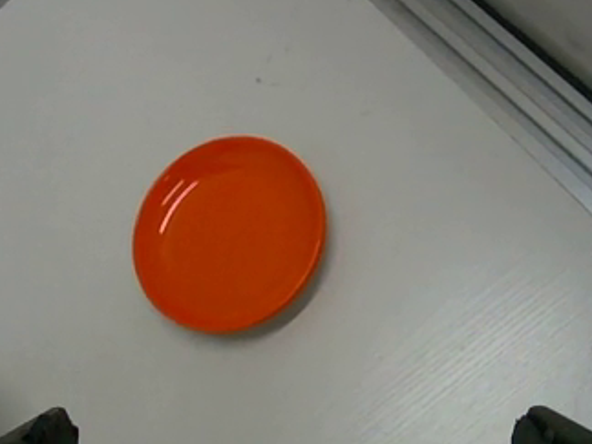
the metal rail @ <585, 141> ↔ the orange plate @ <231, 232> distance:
26.2 centimetres
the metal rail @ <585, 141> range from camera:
51.1 centimetres
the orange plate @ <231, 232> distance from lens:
54.3 centimetres
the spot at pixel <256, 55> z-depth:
60.1 centimetres
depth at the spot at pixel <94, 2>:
66.9 centimetres
